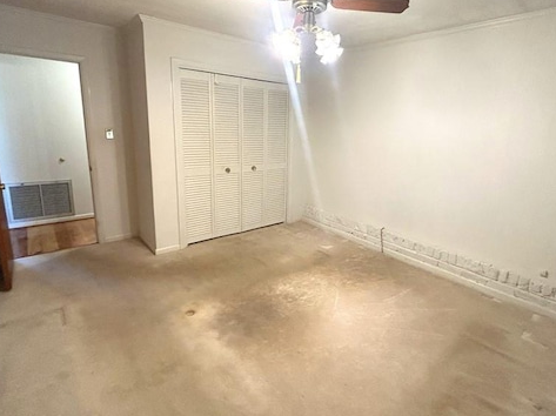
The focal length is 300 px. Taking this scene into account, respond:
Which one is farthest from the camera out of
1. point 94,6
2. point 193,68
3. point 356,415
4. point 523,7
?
point 193,68

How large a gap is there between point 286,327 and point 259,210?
210 cm

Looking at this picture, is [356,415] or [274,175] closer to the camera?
[356,415]

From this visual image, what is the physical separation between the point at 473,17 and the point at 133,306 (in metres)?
3.58

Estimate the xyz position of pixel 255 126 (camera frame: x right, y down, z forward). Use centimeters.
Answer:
(-26, -105, 382)

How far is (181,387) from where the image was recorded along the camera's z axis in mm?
1817

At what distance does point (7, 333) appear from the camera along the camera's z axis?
2.30 meters

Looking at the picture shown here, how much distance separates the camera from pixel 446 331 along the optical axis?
218 cm

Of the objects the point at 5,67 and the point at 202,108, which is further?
the point at 5,67

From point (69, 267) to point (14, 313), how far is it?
0.72 metres

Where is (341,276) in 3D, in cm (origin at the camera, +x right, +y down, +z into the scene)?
(64, 66, 298)

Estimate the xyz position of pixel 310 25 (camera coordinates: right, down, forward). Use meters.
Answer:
(0.21, -1.14, 1.78)

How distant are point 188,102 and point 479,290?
3.42 meters

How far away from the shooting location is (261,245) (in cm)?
373

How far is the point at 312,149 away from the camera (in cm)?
421

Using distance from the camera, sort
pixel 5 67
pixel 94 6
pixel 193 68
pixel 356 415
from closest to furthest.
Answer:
pixel 356 415 → pixel 94 6 → pixel 193 68 → pixel 5 67

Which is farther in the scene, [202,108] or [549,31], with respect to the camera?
[202,108]

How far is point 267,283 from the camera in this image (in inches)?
113

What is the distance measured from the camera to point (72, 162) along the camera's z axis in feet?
15.2

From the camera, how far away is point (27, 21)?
2.88 m

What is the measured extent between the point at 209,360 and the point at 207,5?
2.63 meters

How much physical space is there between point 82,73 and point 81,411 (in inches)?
119

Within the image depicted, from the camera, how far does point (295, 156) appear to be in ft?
14.0
